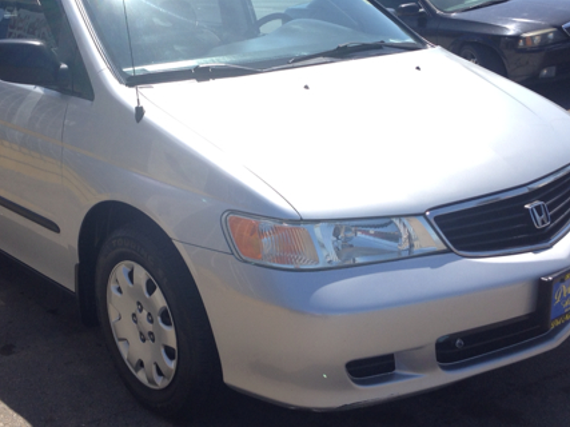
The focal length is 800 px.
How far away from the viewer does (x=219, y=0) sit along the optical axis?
3.75 metres

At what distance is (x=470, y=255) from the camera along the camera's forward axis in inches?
101

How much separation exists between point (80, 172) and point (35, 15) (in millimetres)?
898

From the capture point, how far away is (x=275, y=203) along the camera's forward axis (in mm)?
2460

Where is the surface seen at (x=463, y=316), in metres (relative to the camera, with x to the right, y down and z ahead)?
(0.56, 0.32, 2.54)

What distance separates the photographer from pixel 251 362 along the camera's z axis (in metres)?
2.58

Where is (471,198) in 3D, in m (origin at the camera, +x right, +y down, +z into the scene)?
(0.60, -0.05, 2.61)

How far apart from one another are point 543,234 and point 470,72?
3.61ft

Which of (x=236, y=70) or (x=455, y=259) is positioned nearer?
(x=455, y=259)

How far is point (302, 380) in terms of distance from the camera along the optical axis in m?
2.50

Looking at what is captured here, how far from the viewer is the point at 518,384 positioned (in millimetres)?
3247

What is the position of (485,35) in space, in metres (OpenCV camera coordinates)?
(2.12, -1.89, 8.52)

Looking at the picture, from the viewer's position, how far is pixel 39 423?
10.2 ft

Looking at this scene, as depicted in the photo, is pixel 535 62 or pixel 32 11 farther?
pixel 535 62

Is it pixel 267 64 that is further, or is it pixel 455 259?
pixel 267 64

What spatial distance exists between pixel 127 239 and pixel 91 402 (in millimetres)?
794

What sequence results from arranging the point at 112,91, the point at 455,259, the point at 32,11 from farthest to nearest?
the point at 32,11 → the point at 112,91 → the point at 455,259

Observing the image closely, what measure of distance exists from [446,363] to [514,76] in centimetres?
627

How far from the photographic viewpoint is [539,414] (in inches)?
120

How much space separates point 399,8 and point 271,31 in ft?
15.0

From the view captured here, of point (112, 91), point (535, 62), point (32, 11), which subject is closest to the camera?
point (112, 91)

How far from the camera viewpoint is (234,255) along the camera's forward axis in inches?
99.0

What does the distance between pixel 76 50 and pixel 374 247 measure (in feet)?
4.99
